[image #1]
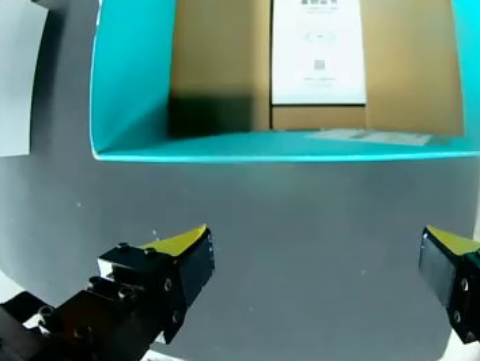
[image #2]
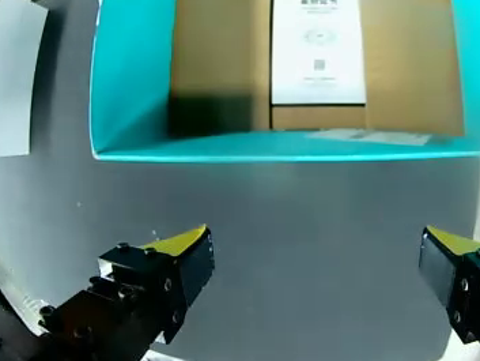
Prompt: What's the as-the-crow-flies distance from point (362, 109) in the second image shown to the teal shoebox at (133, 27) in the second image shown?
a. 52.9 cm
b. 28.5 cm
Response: b.

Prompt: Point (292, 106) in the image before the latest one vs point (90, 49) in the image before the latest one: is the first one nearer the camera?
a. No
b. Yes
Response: b.

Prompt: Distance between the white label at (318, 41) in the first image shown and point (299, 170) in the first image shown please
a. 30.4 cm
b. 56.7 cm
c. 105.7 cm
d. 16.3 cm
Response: d.

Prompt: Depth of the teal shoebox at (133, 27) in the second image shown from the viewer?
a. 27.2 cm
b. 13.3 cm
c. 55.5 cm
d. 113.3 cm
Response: a.

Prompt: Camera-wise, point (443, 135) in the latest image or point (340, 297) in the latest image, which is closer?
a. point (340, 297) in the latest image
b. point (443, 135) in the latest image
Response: b.

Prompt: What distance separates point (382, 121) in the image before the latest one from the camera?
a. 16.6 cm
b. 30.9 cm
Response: b.

